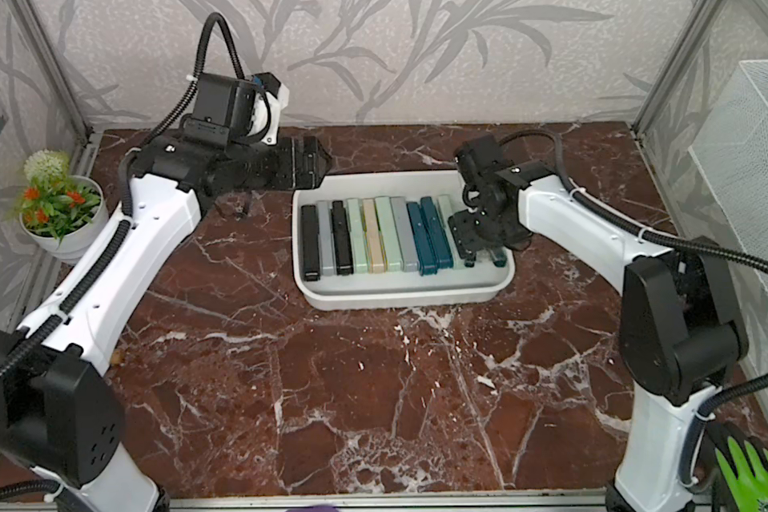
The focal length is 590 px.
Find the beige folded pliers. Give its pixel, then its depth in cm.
(376, 260), 99.1 cm
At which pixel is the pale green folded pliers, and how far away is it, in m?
(384, 207), 1.060 m
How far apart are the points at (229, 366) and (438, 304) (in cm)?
34.6
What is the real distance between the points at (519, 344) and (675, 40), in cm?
65.2
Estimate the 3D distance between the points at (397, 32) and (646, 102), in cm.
55.1
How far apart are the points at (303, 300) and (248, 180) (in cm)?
34.5
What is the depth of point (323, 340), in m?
0.94
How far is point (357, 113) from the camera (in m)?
1.25
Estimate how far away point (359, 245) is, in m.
1.01
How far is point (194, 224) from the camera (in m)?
0.57
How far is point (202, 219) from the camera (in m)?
0.58
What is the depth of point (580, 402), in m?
0.87
